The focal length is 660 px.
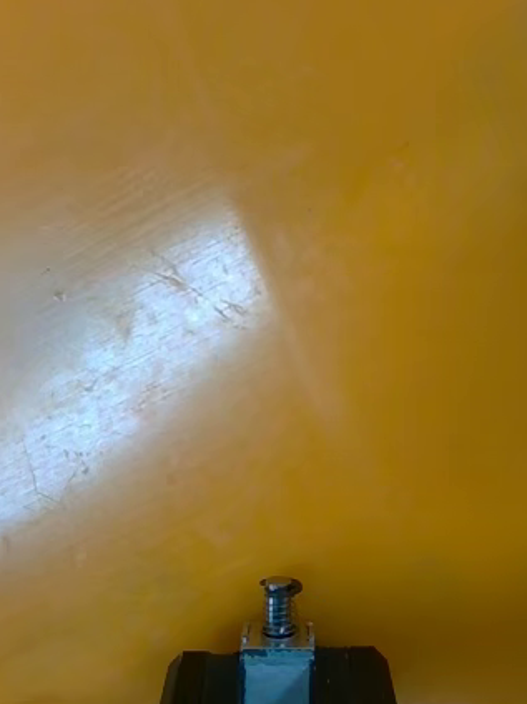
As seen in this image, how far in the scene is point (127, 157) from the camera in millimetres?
99

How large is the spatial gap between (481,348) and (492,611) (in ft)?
0.130

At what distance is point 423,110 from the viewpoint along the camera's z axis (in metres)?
0.093

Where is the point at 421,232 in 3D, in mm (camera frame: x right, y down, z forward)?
(23, -17, 94)

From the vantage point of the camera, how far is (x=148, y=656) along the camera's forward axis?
0.104 metres

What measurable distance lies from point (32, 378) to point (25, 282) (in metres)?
0.015

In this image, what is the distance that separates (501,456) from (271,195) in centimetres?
5.1

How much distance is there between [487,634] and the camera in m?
0.096

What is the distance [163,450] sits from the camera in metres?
0.102

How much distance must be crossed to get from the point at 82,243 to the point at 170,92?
0.026 m

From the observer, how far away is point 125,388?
0.101 metres

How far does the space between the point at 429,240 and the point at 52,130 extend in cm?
5.9

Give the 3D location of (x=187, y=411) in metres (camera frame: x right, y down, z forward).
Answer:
(-0.012, 0.009, 0.101)

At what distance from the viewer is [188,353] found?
10.0cm

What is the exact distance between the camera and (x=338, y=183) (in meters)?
0.095

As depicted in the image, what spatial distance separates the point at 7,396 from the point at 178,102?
2.06 inches

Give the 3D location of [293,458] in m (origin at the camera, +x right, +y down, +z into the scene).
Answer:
(0.005, 0.016, 0.099)

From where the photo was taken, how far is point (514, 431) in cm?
9.4
